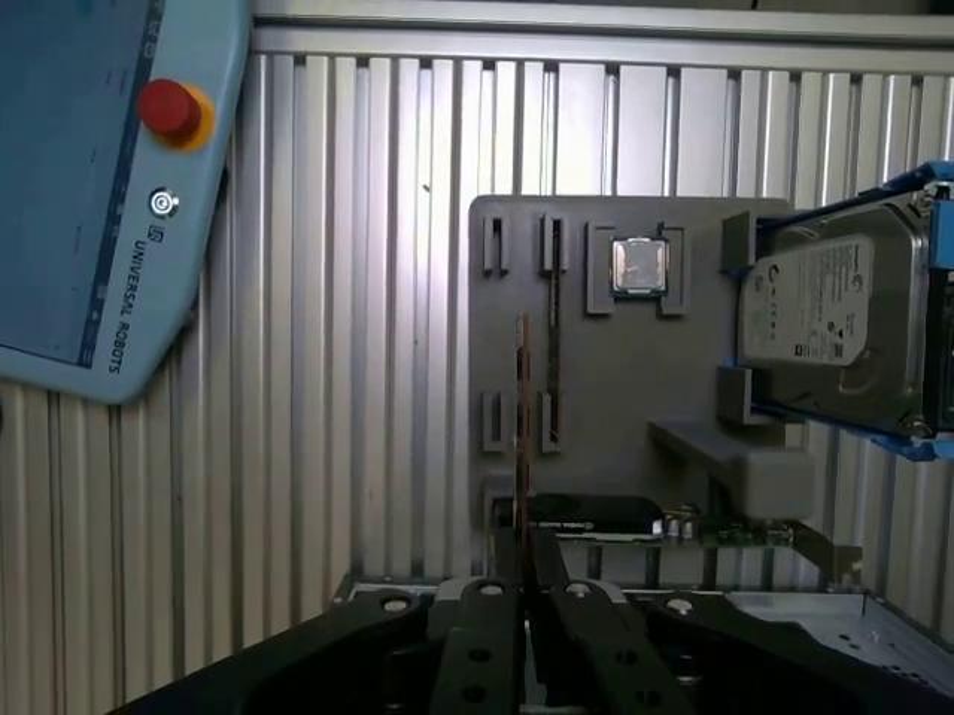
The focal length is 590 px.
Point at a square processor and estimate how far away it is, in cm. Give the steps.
Location: (641, 256)
Edges: (640, 237), (640, 297)
Span in the image = 297 - 237 = 60 px
Physical span ≈ 3.6 cm
Depth = focal length * physical span / span in the image = 590 * 3.6 / 60 = 35.4 cm
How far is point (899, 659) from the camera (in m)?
0.338
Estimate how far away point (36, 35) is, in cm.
33.7
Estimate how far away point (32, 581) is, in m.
0.388
